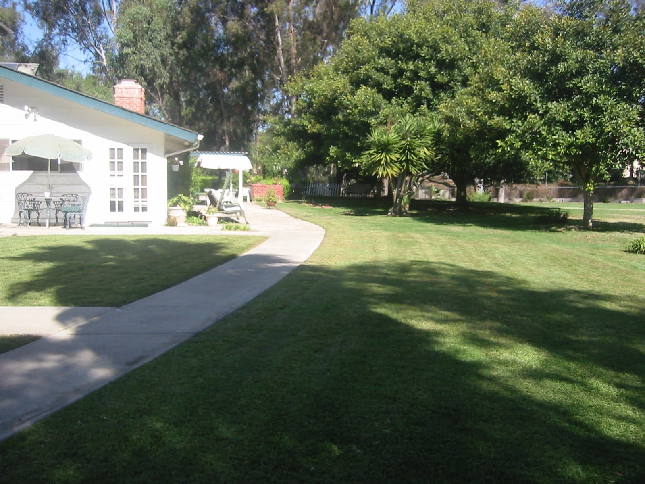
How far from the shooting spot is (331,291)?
27.5 ft

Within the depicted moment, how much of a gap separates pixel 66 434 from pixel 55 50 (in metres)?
49.0

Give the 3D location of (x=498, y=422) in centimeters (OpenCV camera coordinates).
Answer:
(118, 121, 407)

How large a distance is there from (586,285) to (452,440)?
20.5 feet

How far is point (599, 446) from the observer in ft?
12.4

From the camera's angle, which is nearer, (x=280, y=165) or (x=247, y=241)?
(x=247, y=241)

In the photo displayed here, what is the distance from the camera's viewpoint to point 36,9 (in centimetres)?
4372

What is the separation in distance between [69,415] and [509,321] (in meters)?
4.74

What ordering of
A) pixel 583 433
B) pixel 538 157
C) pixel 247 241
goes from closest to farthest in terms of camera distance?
pixel 583 433 → pixel 247 241 → pixel 538 157

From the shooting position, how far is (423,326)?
6.59 metres

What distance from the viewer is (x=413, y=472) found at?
11.3 feet

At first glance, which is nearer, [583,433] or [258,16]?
[583,433]

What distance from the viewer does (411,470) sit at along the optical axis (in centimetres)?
345

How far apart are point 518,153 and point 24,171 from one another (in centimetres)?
1438

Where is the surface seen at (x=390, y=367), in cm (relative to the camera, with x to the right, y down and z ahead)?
(58, 107, 518)

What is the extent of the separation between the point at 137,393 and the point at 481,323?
390cm

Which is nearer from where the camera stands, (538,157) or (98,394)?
(98,394)

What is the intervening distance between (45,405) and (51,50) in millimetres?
48346

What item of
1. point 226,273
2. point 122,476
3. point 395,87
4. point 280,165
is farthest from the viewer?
point 280,165

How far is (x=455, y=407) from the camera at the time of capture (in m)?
4.33

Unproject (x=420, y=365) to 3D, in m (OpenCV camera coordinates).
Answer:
(0.84, 1.06, 5.23)

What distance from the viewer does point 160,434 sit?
3.81 meters

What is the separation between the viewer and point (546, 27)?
706 inches
